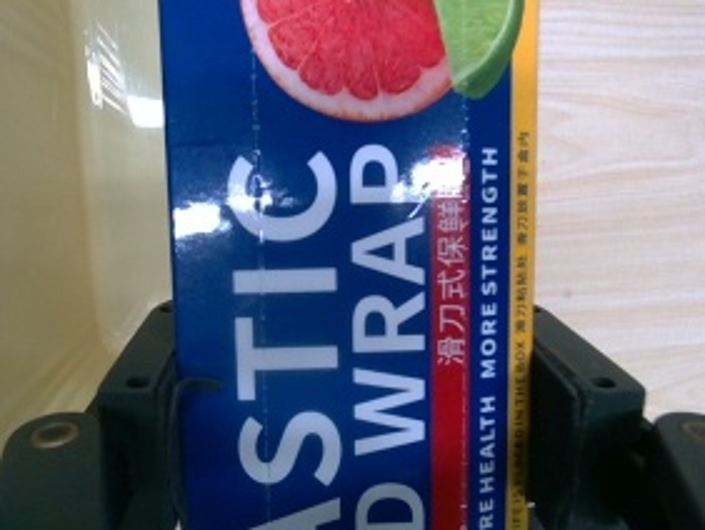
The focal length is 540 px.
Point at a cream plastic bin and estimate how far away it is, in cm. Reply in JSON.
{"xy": [11, 83], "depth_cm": 20.7}
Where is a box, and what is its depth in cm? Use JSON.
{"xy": [351, 113], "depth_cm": 7.6}
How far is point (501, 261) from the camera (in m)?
0.079
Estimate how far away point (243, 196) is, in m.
0.077
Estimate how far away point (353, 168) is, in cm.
7.7
